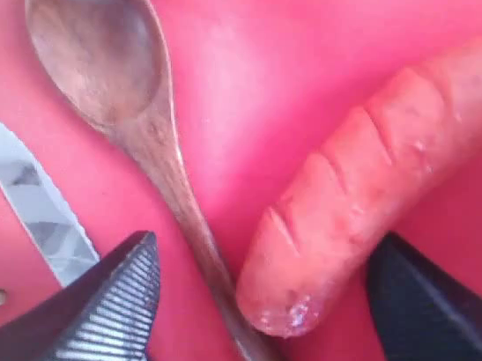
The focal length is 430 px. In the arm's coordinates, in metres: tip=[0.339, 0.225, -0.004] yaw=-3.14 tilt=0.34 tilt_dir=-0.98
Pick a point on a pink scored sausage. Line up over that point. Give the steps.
Pink scored sausage: pixel (388, 169)
Where the gripper would land: (260, 257)
Offset right in the image: about 0.032 m
Offset up in the image: about 0.027 m
Image right, in the arm's axes = (cos(yaw), sin(yaw)) = (cos(-3.14), sin(-3.14)) = (-1.000, -0.002)
Image up, in the arm's axes = (-sin(yaw), cos(yaw)) = (0.002, -1.000)
Move = offset right * image right + offset up * image up = 0.032 * (-1.000, -0.002) + 0.027 * (0.002, -1.000) = (-0.032, -0.027) m
New position = tip + move = (0.339, 0.225) + (-0.032, -0.027) = (0.307, 0.198) m
Length of the move = sqrt((-0.032)^2 + (-0.027)^2) = 0.042 m
Already lined up (within 0.02 m)? 0.042 >= 0.02, so no
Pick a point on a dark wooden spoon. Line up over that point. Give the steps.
Dark wooden spoon: pixel (92, 36)
Where the gripper would land: (260, 257)
Offset right in the image: about -0.052 m
Offset up in the image: about 0.061 m
Image right, in the arm's axes = (cos(yaw), sin(yaw)) = (cos(-3.14), sin(-3.14)) = (-1.000, -0.002)
Image up, in the arm's axes = (-sin(yaw), cos(yaw)) = (0.002, -1.000)
Move = offset right * image right + offset up * image up = -0.052 * (-1.000, -0.002) + 0.061 * (0.002, -1.000) = (0.052, -0.061) m
New position = tip + move = (0.339, 0.225) + (0.052, -0.061) = (0.391, 0.164) m
Length of the move = sqrt(0.052^2 + (-0.061)^2) = 0.080 m
Already lined up (within 0.02 m)? 0.080 >= 0.02, so no
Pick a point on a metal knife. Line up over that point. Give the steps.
Metal knife: pixel (35, 203)
Where the gripper would land: (260, 257)
Offset right in the image: about -0.076 m
Offset up in the image: about 0.008 m
Image right, in the arm's axes = (cos(yaw), sin(yaw)) = (cos(-3.14), sin(-3.14)) = (-1.000, -0.002)
Image up, in the arm's axes = (-sin(yaw), cos(yaw)) = (0.002, -1.000)
Move = offset right * image right + offset up * image up = -0.076 * (-1.000, -0.002) + 0.008 * (0.002, -1.000) = (0.076, -0.008) m
New position = tip + move = (0.339, 0.225) + (0.076, -0.008) = (0.415, 0.217) m
Length of the move = sqrt(0.076^2 + (-0.008)^2) = 0.076 m
Already lined up (within 0.02 m)? 0.076 >= 0.02, so no
